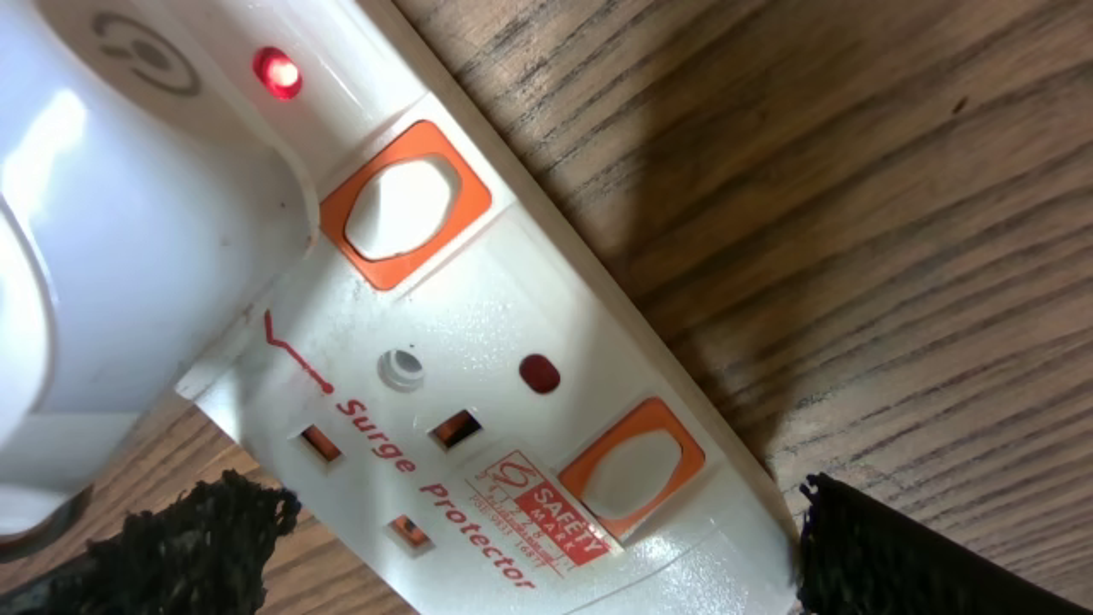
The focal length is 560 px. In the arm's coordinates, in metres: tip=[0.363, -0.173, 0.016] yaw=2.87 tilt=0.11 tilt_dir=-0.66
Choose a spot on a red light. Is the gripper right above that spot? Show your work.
Red light: pixel (275, 67)
Where the gripper would land: (540, 508)
Gap right in the image: about -0.035 m
Gap up in the image: about 0.069 m
Image right, in the arm's axes = (cos(yaw), sin(yaw)) = (cos(2.87), sin(2.87)) = (-0.963, 0.268)
Image up, in the arm's axes = (-sin(yaw), cos(yaw)) = (-0.268, -0.963)
Move = gap right * image right + gap up * image up = -0.035 * (-0.963, 0.268) + 0.069 * (-0.268, -0.963) = (0.015, -0.076) m
Target = tip + move = (0.363, -0.173) + (0.015, -0.076) = (0.378, -0.249) m
Distance to move = sqrt(0.015^2 + (-0.076)^2) = 0.077 m
Lined up (within 0.02 m)? 0.077 >= 0.02, so no
